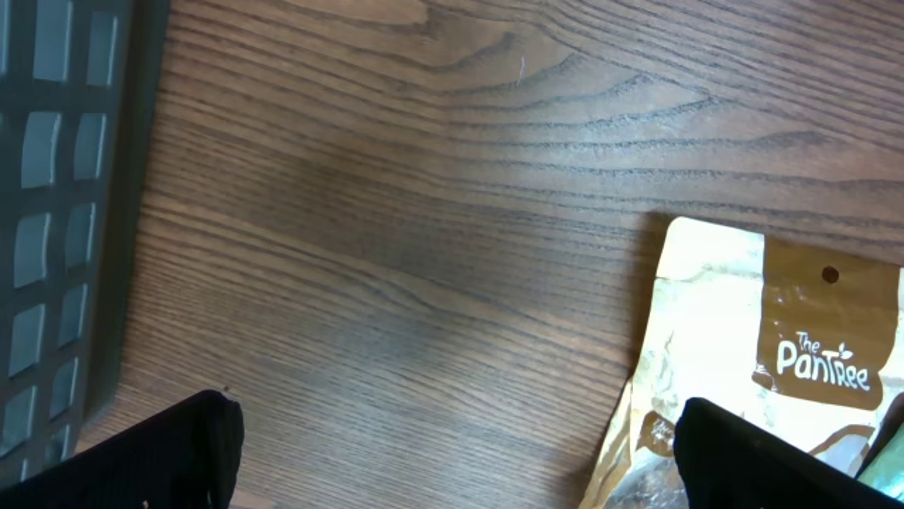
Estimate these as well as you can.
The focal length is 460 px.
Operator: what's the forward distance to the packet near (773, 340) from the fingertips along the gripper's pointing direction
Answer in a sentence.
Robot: In the gripper's forward direction, the gap from the tips to the packet near (773, 340) measures 8.5 centimeters.
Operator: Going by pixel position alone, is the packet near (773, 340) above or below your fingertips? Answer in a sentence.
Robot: The packet near (773, 340) appears above the fingertips in the photo.
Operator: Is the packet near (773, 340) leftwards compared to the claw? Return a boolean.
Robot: False
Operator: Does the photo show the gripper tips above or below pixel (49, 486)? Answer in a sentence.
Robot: In the photo, the gripper tips are above pixel (49, 486).
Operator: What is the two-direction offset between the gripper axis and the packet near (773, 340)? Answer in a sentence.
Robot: The alignment correction needed for the packet near (773, 340) in the tool frame is 13.4 centimeters to the right and 4.3 centimeters down.
